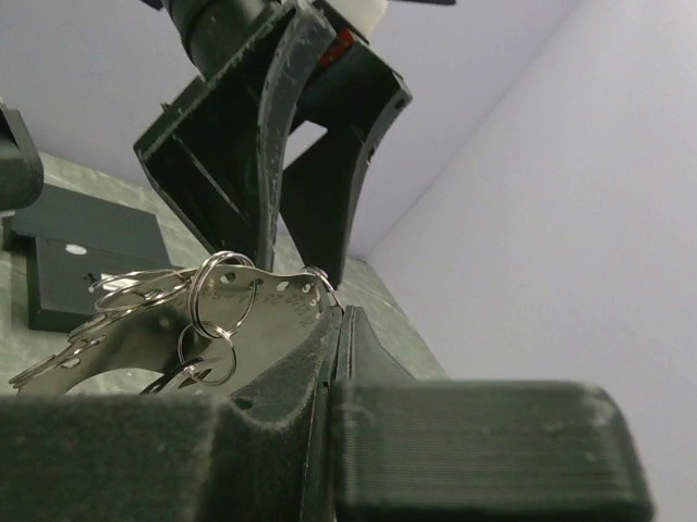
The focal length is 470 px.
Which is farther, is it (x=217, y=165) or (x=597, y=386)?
(x=597, y=386)

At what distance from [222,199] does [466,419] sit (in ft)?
0.624

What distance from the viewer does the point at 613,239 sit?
0.730m

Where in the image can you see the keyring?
(221, 313)

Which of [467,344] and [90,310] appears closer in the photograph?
[90,310]

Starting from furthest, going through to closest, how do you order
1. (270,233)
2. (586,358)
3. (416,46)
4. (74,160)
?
(416,46)
(586,358)
(74,160)
(270,233)

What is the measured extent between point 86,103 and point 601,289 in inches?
30.87

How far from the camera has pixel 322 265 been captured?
27.1cm

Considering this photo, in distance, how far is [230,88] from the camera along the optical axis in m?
0.191

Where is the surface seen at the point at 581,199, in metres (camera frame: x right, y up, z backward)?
(0.392, 0.104, -0.781)

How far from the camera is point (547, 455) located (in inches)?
1.19

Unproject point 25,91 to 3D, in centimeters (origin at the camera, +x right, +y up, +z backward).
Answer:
(-39.3, 20.6, -58.2)

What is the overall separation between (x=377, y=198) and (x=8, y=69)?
62.9 centimetres

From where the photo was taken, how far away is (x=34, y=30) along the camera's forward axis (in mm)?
544

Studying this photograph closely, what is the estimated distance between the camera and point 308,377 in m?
0.087

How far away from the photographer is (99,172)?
663mm

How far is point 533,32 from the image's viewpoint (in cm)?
86.9

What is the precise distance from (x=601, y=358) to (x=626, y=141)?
1.162 feet
